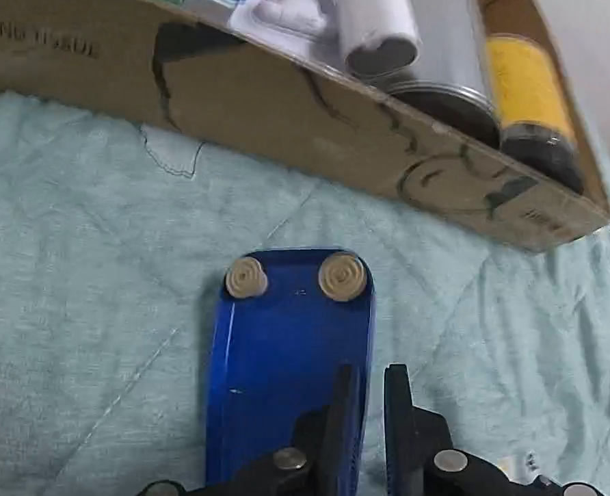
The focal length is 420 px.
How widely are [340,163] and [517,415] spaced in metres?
0.190

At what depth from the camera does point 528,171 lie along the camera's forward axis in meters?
0.207

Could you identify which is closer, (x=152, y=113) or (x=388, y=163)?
(x=152, y=113)

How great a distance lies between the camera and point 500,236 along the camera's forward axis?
0.912 ft

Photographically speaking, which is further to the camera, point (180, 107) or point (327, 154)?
point (327, 154)

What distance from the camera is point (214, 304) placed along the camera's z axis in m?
0.172

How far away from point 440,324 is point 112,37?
217 mm

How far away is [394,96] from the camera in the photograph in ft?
0.570

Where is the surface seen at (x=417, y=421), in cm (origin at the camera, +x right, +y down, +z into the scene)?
(2.5, 4.1, 9.0)

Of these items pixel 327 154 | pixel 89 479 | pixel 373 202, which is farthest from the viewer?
pixel 373 202

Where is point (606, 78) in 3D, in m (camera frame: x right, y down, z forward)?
(1.029, -0.627, 1.115)

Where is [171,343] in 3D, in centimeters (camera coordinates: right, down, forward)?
(-5.3, 3.6, 15.7)

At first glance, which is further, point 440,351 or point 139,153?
point 440,351

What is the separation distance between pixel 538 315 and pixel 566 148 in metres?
0.132

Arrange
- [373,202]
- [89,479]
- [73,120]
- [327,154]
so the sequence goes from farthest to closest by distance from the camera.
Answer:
1. [373,202]
2. [327,154]
3. [73,120]
4. [89,479]

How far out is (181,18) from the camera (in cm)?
12.8

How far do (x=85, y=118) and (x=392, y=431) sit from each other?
0.587ft

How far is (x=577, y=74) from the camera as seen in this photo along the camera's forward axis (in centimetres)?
112.5

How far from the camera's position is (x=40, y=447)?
0.116m

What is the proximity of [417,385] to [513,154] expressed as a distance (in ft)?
0.446

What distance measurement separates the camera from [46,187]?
15.1 cm

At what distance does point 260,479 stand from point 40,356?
0.107 metres

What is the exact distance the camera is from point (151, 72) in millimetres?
152
